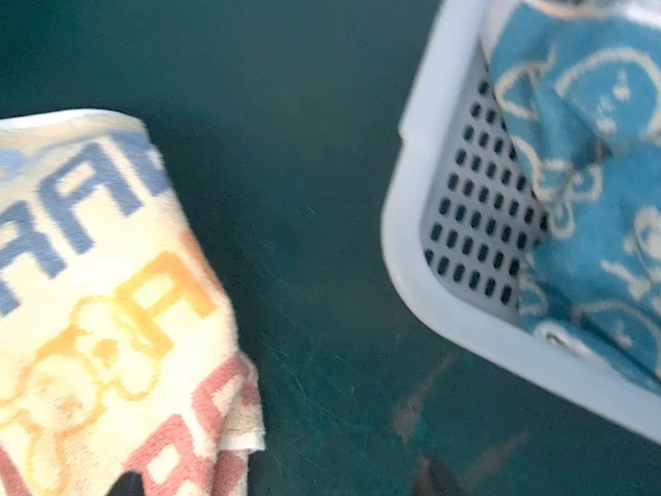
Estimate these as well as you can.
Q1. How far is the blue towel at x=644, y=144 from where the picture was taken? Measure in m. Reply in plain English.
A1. The blue towel at x=644, y=144 appears at a camera distance of 0.245 m.

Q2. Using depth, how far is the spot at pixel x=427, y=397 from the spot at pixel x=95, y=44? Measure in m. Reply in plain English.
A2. As the crow flies, the spot at pixel x=427, y=397 to the spot at pixel x=95, y=44 is 0.273 m.

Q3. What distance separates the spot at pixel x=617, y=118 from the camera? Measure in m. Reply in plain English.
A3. The estimated depth of the spot at pixel x=617, y=118 from the camera is 0.249 m.

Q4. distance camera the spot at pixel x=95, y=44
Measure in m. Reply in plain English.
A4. The distance between the camera and the spot at pixel x=95, y=44 comes out to 0.271 m.

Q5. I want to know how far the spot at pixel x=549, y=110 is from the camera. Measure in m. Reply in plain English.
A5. The range from the camera to the spot at pixel x=549, y=110 is 0.269 m.

